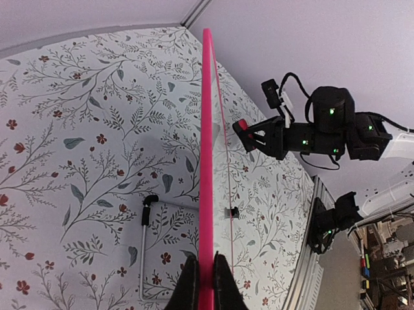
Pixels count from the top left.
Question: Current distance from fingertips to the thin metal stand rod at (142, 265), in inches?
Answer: 8.3 inches.

